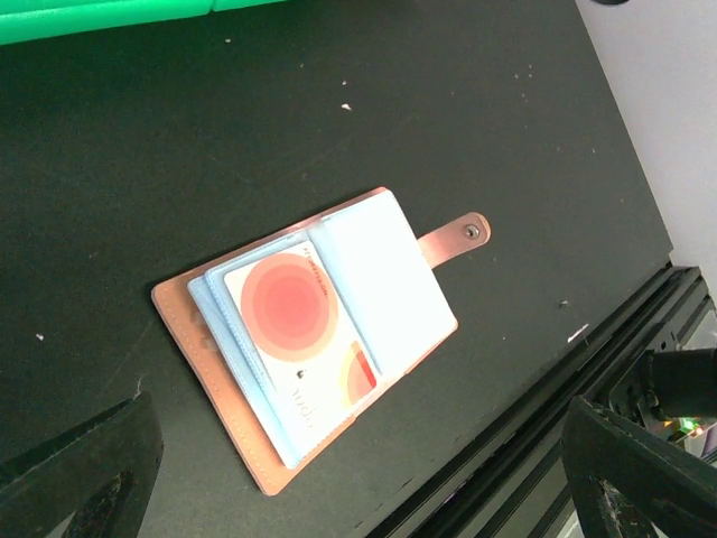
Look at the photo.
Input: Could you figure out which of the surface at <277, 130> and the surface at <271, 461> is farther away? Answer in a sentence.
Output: As for the surface at <277, 130> and the surface at <271, 461>, the farther away is the surface at <277, 130>.
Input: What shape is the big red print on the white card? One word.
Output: Circle
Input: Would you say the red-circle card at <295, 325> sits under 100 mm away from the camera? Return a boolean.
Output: False
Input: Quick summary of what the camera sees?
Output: An open card holder with clear bluish sleeves and a printed card lies on a dark surface, with two dark gripper fingers at the bottom corners.
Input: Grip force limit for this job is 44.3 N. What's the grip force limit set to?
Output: 44.3 N
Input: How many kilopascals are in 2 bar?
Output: 2 bar is 200 kilopascals.
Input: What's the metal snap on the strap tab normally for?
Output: It fastens the strap to keep the holder closed.
